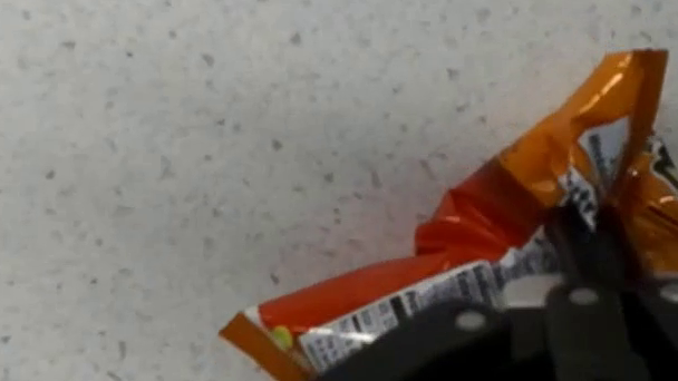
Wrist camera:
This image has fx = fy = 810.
Seen from the camera, the spot at (94, 164) lies at a depth of 202 millimetres.
Between the packet at (485, 221) and the spot at (600, 323), the one closer to the camera is the spot at (600, 323).
From where the picture was taken, the spot at (330, 301) is about 168 millimetres away.
Between the spot at (20, 332) and the spot at (562, 50), the greater distance from the camera belongs to the spot at (20, 332).
The spot at (304, 61) lies at roughly 187 millimetres from the camera.
From the viewpoint of this photo, the spot at (5, 256) is 214 millimetres away.
The distance from the packet at (485, 221) to the spot at (304, 61) is 56 millimetres.
Taking depth into account, the spot at (5, 256) and the spot at (20, 332) are 21 millimetres apart.
